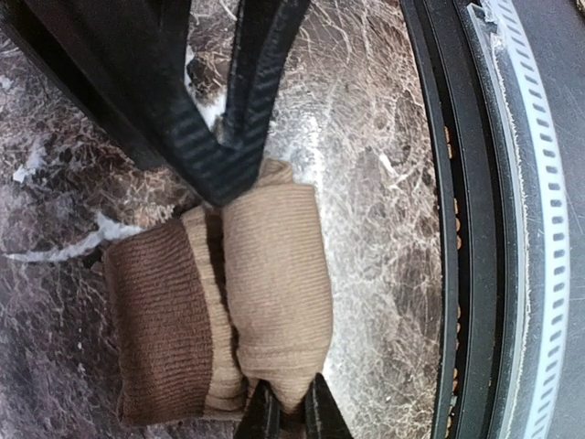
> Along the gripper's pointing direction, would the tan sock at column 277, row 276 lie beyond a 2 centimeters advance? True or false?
False
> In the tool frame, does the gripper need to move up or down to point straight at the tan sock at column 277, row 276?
Up
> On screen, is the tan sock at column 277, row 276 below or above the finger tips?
Above
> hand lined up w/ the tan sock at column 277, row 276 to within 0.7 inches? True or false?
False
